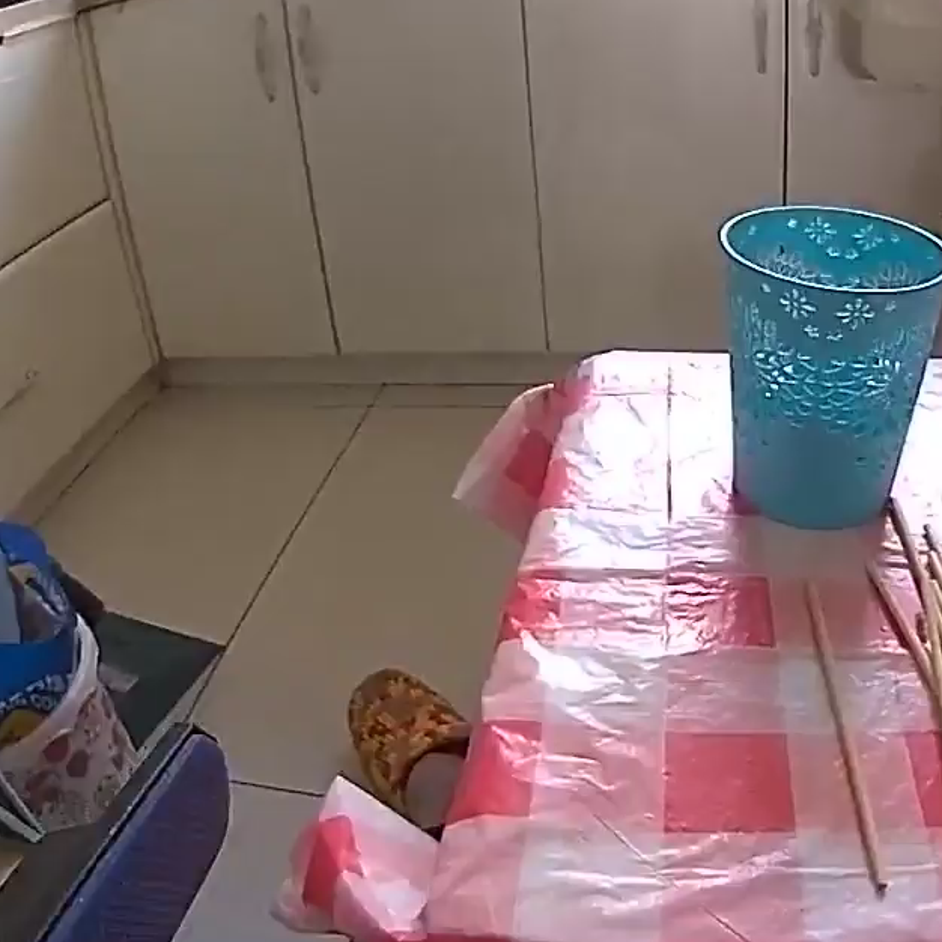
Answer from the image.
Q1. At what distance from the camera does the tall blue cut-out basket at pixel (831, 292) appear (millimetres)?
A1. Approximately 437 mm.

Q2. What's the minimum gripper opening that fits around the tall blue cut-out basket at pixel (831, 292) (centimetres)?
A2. That'd be about 10.6 cm.

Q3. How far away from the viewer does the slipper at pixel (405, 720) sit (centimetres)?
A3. Roughly 83.1 cm from the viewpoint.

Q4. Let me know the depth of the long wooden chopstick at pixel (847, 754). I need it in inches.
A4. That's 15.3 in.

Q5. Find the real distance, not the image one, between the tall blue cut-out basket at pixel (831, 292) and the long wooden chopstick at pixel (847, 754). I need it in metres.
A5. I get 0.218 m.

